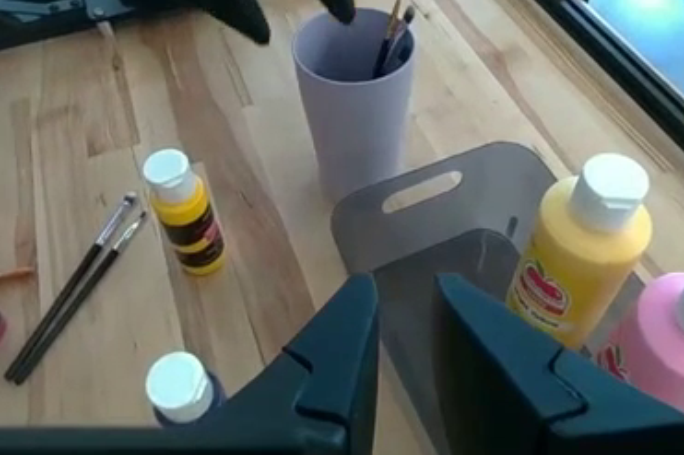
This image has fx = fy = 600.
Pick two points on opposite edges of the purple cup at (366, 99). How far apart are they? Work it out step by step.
True size ≈ 7.0 cm
Edges: (304, 114), (412, 88)
Size in pixels = √((412 − 304)² + (114 − 88)²) = 111 px
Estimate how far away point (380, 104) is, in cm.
35.8
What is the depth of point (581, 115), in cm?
49.9
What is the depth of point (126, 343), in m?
0.382
